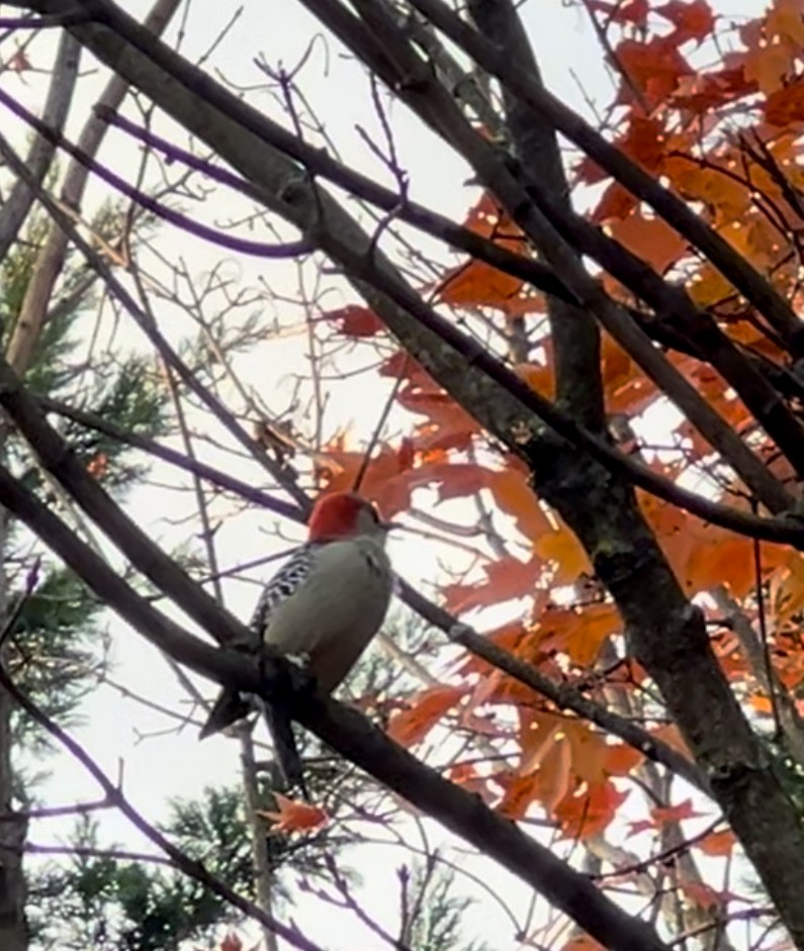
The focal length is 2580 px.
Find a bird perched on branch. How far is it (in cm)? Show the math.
Pixel: (321, 609)
Endpoints: (280, 769), (367, 502)
Size in pixels = sqrt((367 - 280)**2 + (769 - 502)**2) = 281 px
Actual size ~ 22.4 cm
Depth = focal length * actual size / size in pixels = 2580 * 22.4 / 281 = 205.7 cm
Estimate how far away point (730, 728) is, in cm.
138.1
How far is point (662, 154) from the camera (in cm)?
151.4
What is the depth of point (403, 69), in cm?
123.9
